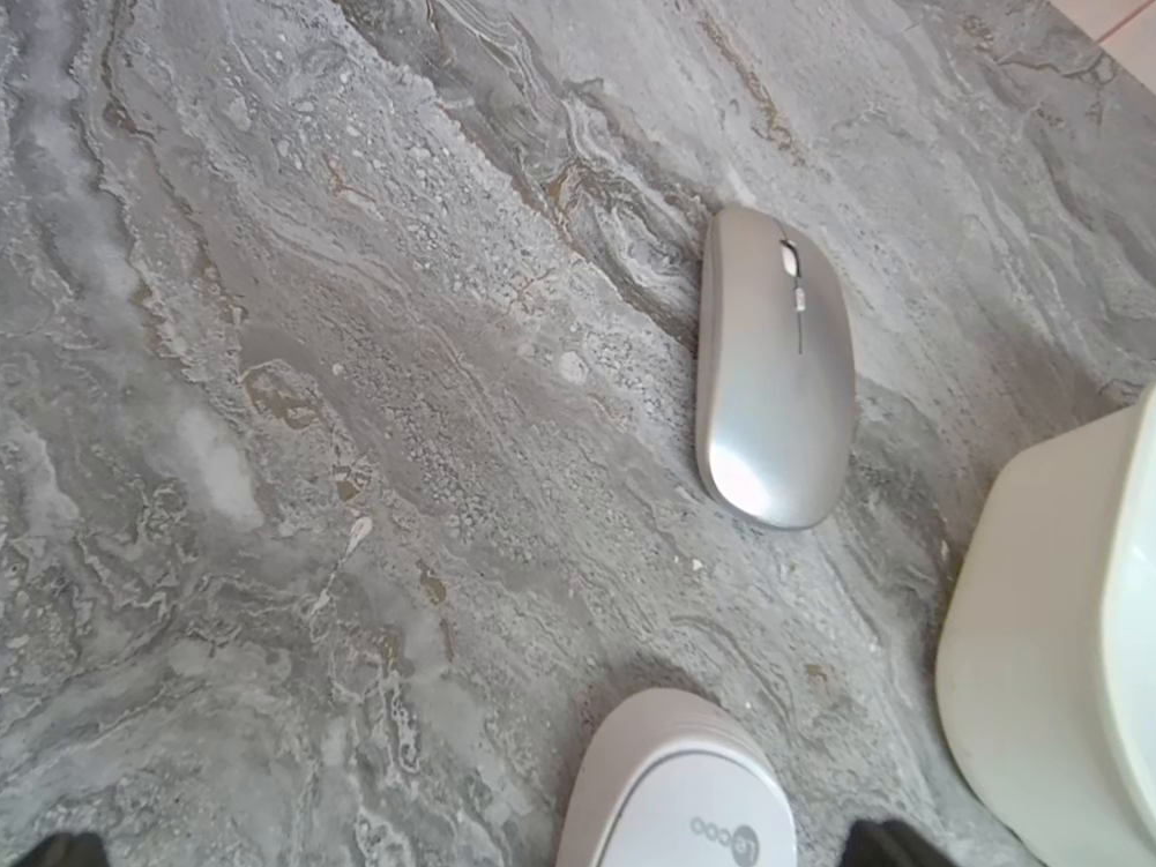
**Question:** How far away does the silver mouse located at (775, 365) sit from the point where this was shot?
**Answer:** approximately 24.7 centimetres

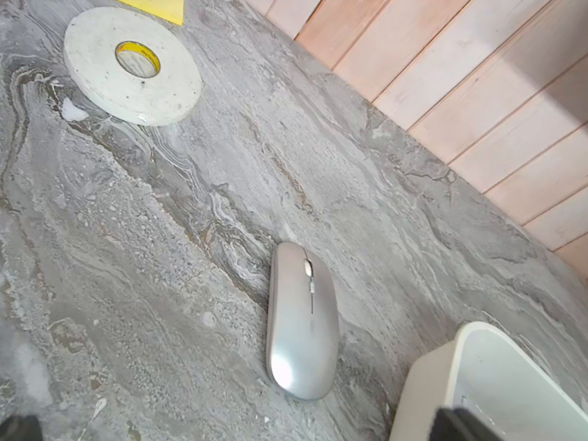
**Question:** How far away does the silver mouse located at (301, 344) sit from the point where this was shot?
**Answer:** approximately 29.5 centimetres

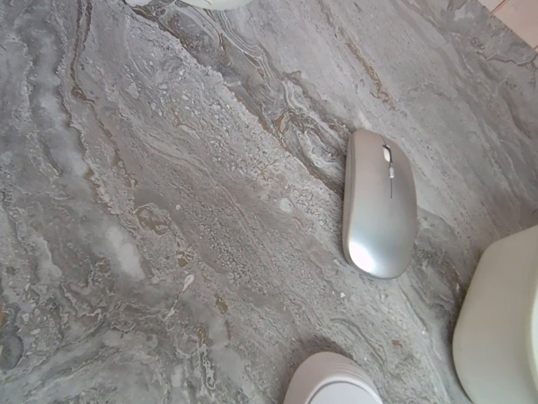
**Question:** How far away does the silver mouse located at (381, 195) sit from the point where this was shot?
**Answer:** approximately 24.1 centimetres

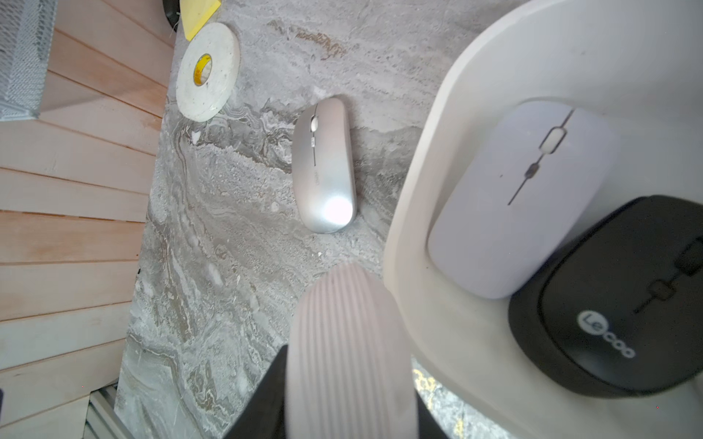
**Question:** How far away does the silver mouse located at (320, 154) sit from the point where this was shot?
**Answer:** approximately 20.4 centimetres

